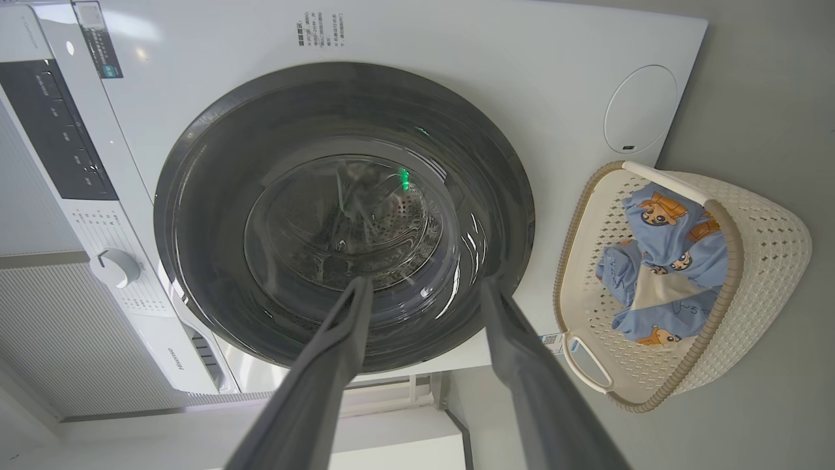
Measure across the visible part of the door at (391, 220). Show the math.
Physical span ≈ 44.7 cm
Endpoints: (154, 200), (533, 232)
Span in the image = √((533 − 154)² + (232 − 200)²) = 380 px
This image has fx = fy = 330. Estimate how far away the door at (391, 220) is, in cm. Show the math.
Depth = focal length × physical span ÷ span in the image = 330 × 44.7 ÷ 380 = 38.8 cm
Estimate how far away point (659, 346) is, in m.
0.437
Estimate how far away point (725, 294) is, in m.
0.272
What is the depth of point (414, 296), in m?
0.533
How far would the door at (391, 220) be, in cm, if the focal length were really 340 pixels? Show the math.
Depth = focal length × physical span ÷ span in the image = 340 × 44.7 ÷ 380 = 40.0 cm
